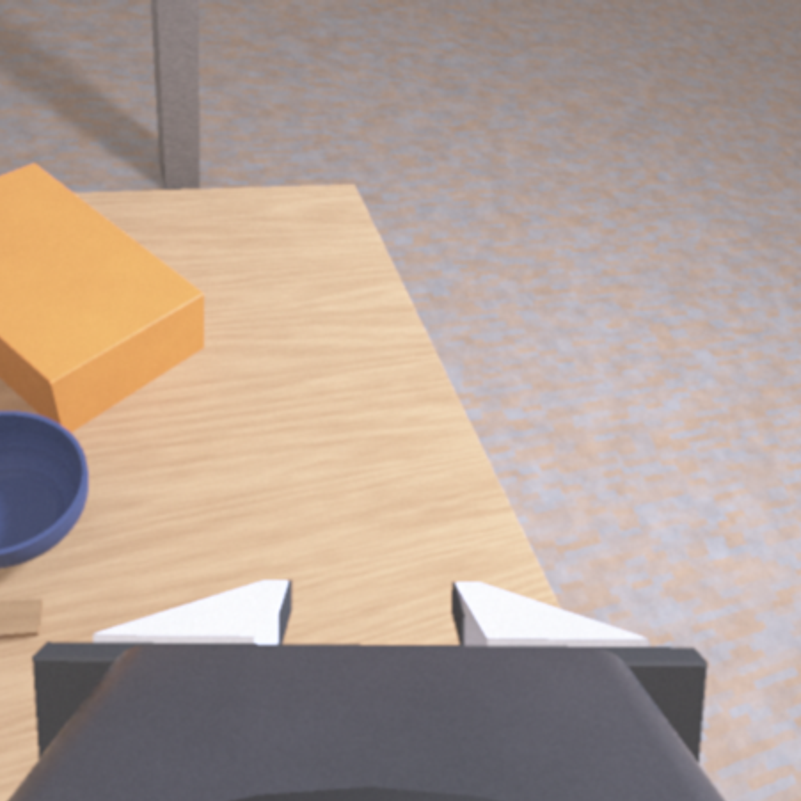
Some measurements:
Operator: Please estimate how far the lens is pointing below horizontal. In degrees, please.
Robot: About 49°
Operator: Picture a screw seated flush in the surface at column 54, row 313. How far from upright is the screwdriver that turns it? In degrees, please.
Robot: About 0°
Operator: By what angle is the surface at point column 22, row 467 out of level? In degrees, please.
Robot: About 41°
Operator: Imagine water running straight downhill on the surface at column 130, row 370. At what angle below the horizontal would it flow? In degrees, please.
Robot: About 90°
